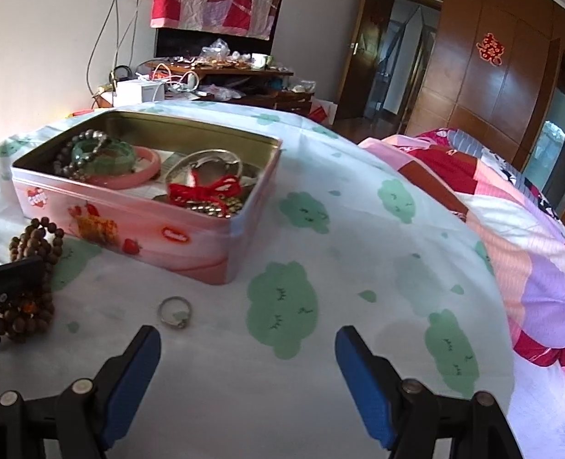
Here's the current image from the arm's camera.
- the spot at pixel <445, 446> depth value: 0.096 metres
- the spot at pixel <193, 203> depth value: 0.195 metres
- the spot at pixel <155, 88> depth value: 1.021 metres
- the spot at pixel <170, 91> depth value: 1.178 metres
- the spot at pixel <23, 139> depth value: 0.242 metres
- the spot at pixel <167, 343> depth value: 0.124 metres
